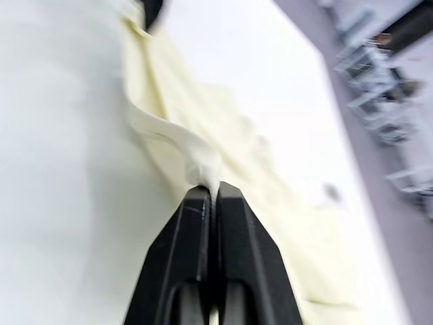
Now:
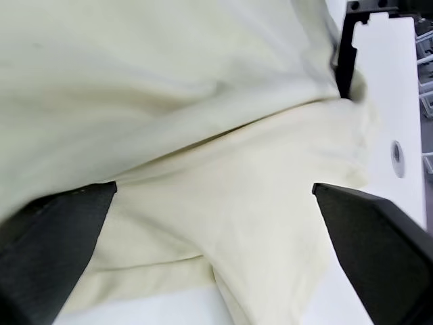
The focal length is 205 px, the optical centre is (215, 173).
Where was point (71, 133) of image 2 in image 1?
[112, 241]
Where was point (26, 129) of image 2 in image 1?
[91, 244]
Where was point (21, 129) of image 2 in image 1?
[89, 245]
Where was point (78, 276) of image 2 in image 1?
on the gripper
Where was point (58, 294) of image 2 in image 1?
on the gripper
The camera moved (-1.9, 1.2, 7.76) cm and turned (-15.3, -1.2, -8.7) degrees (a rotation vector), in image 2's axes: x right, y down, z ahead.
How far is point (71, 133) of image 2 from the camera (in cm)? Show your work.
Same point in image 1: (112, 241)
Lens distortion: small
With the camera's turn undone = (112, 241) rotated by (15.3, 1.2, 8.7) degrees = (117, 169)
Shift in x = 117 − 71 = 46 px
Pixels from centre = 117 − 215 = -98 px
Depth = (focal length × move right − pixels from centre × move ahead) / shift = (205 × (-1.9) − (-98) × 7.76) / 46 = (-389.5 − (-760.48)) / 46 = 370.98 / 46 = 8.1 cm
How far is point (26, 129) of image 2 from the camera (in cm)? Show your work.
Same point in image 1: (91, 244)
Lens distortion: small
With the camera's turn undone = (91, 244) rotated by (15.3, 1.2, 8.7) degrees = (97, 168)
Shift in x = 97 − 26 = 71 px
Pixels from centre = 97 − 215 = -118 px
Depth = (focal length × move right − pixels from centre × move ahead) / shift = (205 × (-1.9) − (-118) × 7.76) / 71 = (-389.5 − (-915.68)) / 71 = 526.18 / 71 = 7.4 cm
